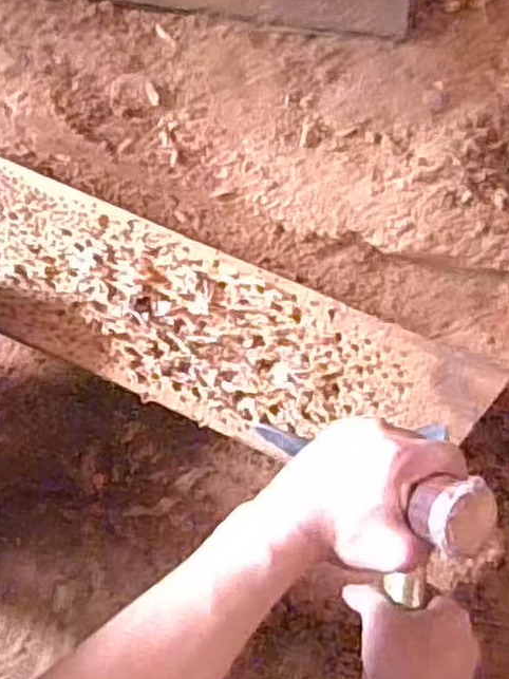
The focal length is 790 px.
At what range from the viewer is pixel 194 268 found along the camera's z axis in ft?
1.937

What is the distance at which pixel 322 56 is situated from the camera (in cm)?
65.2

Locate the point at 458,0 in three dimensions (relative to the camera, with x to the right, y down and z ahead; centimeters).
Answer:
(17.7, -29.5, 68.6)

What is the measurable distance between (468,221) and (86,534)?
39.1 centimetres

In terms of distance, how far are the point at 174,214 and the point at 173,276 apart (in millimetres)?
94

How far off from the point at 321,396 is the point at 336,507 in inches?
6.61

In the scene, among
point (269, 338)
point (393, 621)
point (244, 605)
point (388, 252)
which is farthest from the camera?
point (388, 252)

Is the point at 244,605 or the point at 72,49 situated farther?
the point at 72,49

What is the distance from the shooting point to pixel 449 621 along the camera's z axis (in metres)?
0.492

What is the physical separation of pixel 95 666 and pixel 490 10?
0.622 metres

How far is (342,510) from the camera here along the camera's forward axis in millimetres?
424

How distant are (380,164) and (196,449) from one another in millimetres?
276

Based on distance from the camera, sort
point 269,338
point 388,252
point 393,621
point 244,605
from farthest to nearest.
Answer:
point 388,252, point 269,338, point 393,621, point 244,605

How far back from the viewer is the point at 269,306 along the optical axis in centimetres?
59.2

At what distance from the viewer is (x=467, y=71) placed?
0.683m

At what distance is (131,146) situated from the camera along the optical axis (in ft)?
2.086

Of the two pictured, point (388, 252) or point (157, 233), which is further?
point (388, 252)

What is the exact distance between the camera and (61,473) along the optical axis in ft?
2.005

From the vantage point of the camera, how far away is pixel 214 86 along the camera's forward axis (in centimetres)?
64.2

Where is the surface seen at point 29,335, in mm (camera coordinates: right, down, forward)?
(-168, -3, 580)

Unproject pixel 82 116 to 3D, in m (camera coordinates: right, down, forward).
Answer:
(-0.138, -0.179, 0.624)

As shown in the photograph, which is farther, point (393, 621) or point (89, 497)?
point (89, 497)

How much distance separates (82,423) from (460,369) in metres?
0.297
